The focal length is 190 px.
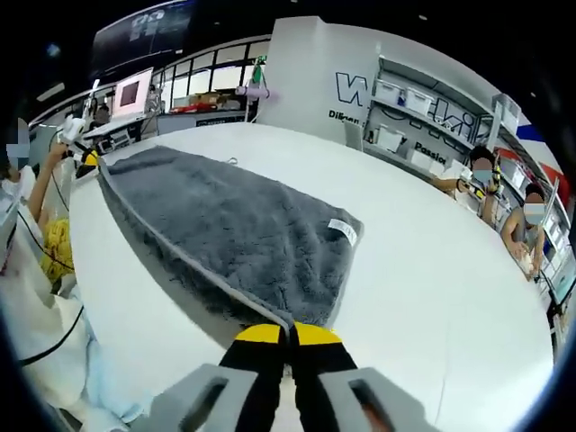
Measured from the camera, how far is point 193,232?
0.20 meters

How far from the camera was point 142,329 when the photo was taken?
11.7 centimetres

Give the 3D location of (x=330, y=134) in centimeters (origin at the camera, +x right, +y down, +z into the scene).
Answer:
(60.1, -139.1, 240.4)

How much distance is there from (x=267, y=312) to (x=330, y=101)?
282.8cm

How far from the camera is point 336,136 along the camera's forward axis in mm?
2383

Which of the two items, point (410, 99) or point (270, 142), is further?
point (410, 99)

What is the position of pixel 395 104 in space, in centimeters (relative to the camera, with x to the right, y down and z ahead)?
(106.9, -127.1, 134.7)

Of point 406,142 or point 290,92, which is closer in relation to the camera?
point 406,142

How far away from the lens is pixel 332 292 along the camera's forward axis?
0.577ft

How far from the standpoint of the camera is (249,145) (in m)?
0.62

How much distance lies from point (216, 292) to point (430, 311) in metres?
0.26

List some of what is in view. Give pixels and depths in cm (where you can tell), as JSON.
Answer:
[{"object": "table", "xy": [423, 261], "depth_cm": 26.3}, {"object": "towel", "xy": [233, 229]}, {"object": "white label", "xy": [344, 229], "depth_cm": 24.8}]

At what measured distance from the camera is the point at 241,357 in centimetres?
6.6

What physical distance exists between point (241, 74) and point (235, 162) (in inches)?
148.74

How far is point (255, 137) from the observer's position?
75.5 centimetres

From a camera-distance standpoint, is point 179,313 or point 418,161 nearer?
point 179,313

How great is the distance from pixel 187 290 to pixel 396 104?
212.9 cm

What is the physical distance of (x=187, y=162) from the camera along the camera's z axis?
38.3 centimetres
